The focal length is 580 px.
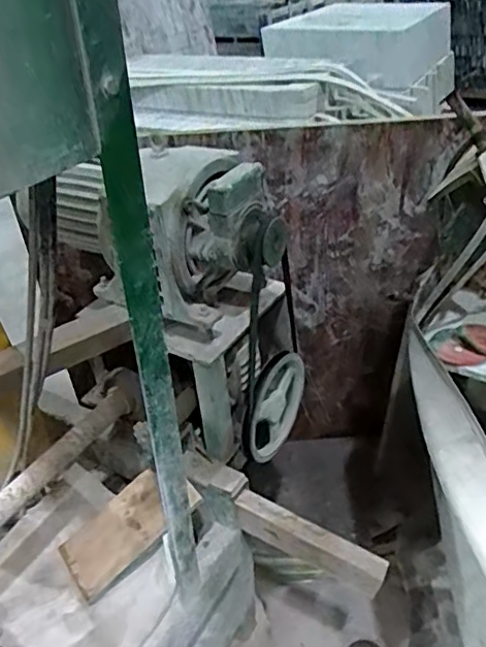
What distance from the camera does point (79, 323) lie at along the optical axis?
982mm

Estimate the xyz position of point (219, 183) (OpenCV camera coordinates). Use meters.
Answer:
(-0.035, -0.205, 0.848)

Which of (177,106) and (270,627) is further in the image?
(177,106)

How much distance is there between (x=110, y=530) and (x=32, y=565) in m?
0.143

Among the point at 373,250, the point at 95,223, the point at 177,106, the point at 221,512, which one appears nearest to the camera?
the point at 95,223

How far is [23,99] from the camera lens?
554 mm

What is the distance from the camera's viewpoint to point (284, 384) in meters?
1.076

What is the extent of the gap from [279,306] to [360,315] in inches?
13.73

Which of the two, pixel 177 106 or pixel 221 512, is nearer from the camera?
pixel 221 512

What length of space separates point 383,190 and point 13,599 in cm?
102.4

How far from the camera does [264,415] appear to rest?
1.029m

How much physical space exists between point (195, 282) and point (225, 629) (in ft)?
2.328

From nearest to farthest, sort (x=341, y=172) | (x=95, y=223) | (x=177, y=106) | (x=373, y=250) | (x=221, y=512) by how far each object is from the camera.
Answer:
1. (x=95, y=223)
2. (x=221, y=512)
3. (x=341, y=172)
4. (x=373, y=250)
5. (x=177, y=106)

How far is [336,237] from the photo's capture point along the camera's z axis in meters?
1.277

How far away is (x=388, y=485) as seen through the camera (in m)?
1.572

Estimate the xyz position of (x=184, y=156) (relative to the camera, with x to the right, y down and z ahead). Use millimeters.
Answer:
(-95, -269, 933)

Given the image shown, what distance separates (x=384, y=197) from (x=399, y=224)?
0.081 meters

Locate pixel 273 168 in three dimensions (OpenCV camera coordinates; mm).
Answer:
(61, -303, 1138)

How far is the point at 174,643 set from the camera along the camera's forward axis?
0.933 metres

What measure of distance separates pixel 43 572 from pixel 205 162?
0.730 metres

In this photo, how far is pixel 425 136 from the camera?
3.725 feet

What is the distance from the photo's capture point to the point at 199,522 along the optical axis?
42.24 inches

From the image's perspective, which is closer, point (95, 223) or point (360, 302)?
point (95, 223)
